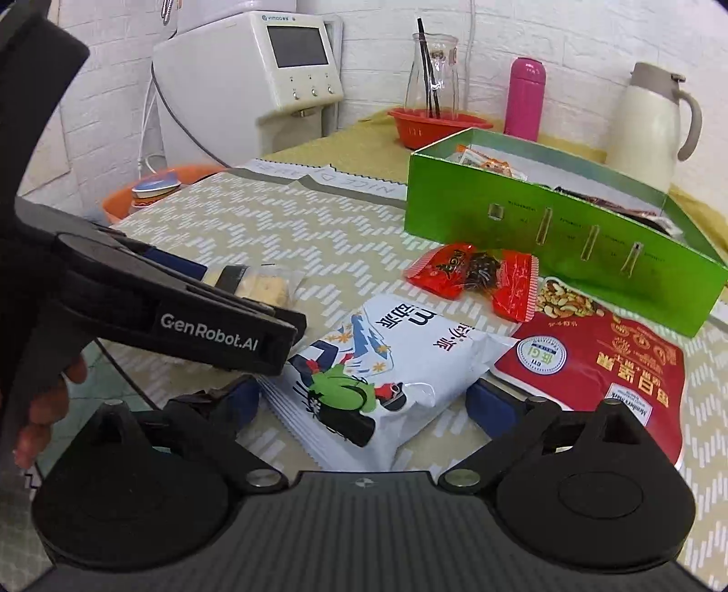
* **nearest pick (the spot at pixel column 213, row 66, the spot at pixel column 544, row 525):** the spot at pixel column 544, row 525
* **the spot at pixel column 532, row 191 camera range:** 20.7 centimeters
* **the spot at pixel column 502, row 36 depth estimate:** 46.1 centimeters
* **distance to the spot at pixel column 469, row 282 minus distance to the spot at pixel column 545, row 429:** 14.6 centimeters
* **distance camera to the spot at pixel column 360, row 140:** 56.4 centimeters
